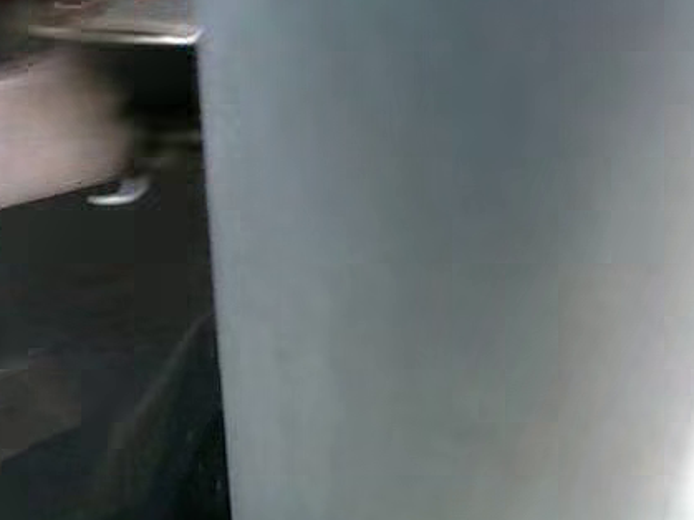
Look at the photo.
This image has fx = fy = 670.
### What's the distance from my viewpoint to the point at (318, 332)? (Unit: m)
0.059 m.

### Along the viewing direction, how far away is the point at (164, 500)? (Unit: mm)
61 mm.

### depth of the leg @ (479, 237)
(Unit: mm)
51 mm.

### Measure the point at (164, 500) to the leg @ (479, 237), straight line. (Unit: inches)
1.4 in.

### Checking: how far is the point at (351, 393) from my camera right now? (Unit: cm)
5.9 cm.

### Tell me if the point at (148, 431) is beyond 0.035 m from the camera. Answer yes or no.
Yes.

